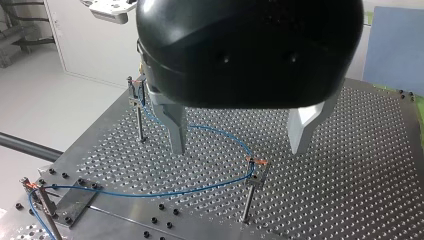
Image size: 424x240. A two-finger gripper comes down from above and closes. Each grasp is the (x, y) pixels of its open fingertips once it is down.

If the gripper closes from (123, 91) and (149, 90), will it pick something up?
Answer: Yes

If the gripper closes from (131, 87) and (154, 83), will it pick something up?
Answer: No

